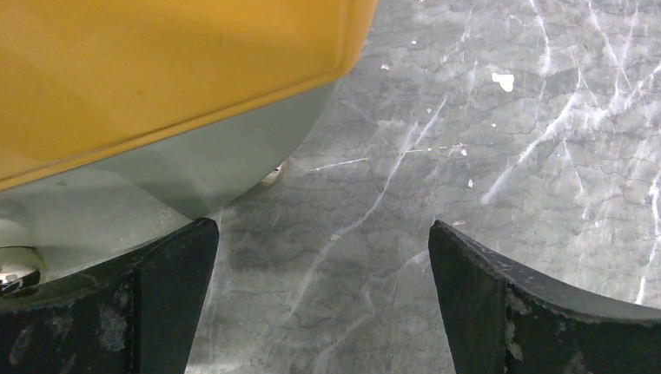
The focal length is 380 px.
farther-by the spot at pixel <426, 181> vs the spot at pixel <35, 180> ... 9.9 cm
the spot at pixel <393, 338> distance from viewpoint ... 15.8 cm
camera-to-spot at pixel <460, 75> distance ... 19.6 cm
